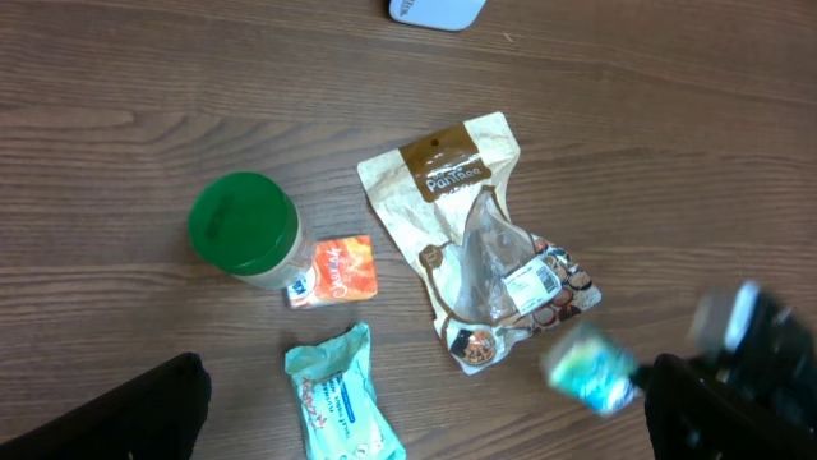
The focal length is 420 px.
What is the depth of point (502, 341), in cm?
38.6
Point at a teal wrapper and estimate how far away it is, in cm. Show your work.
Location: (347, 429)
Edges: (301, 414), (375, 392)
Apparent size = √((375 - 301)² + (414 - 392)²) = 77 px
Real size ≈ 6.0 cm
Distance from the camera = focal length × real size / apparent size = 420 × 6.0 / 77 = 32.7 cm
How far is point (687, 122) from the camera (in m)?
0.527
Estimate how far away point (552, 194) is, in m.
0.450
